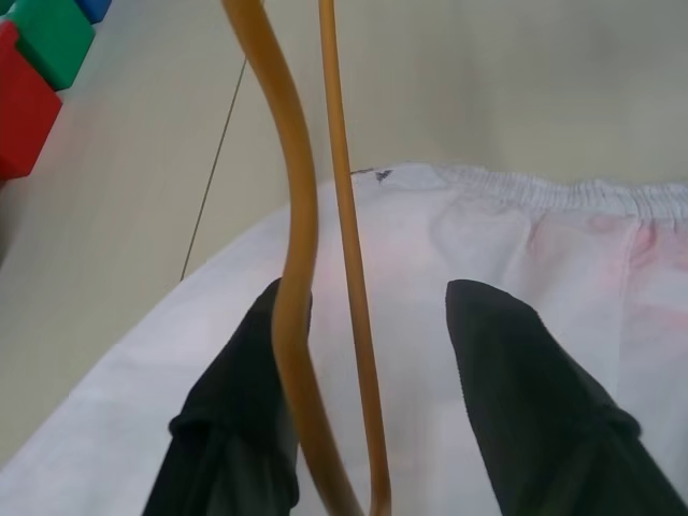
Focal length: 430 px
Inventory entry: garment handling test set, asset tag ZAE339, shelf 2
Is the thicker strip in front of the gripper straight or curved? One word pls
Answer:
Curved
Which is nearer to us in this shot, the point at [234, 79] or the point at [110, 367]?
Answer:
point at [110, 367]
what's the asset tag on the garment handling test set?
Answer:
The asset tag is ZAE339.
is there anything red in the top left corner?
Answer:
Yes, a red object.
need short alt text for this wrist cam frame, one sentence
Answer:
Two dark gripper fingers over a white garment on a pale surface, with orange-brown strips in the foreground.
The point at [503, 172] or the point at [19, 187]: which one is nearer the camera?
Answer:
point at [503, 172]
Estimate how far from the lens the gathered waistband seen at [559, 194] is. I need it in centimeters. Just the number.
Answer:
24.2
